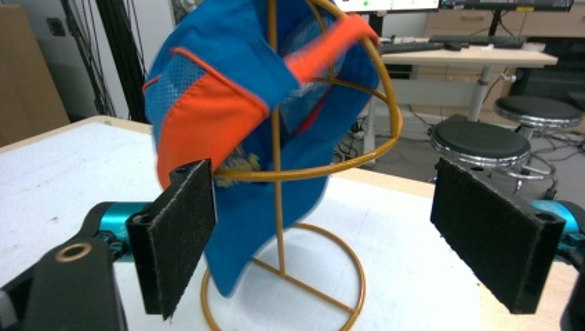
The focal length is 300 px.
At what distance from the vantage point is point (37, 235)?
364mm

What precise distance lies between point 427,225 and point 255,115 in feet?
0.989

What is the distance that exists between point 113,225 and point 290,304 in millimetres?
235

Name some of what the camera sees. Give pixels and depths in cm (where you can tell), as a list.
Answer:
- stand [276, 207]
- cap [228, 116]: 13.4 cm

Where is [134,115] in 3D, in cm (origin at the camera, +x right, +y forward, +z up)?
(-78.5, 148.4, 24.8)

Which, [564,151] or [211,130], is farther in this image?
[564,151]

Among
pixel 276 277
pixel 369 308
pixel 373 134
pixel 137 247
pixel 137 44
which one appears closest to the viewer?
pixel 137 247

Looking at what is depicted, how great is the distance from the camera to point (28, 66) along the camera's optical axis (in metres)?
1.605

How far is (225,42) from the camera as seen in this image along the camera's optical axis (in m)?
0.136

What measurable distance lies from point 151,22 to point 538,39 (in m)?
2.555

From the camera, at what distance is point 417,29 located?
2.253 m

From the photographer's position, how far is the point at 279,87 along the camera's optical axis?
136mm

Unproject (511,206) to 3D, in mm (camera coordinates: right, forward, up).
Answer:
(52, 70, -10)

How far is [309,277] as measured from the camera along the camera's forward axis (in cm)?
29.9

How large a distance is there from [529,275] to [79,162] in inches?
24.82

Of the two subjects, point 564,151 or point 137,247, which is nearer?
point 137,247

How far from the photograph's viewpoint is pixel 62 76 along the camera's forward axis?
2.096 metres

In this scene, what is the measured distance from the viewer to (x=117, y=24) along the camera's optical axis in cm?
127.2
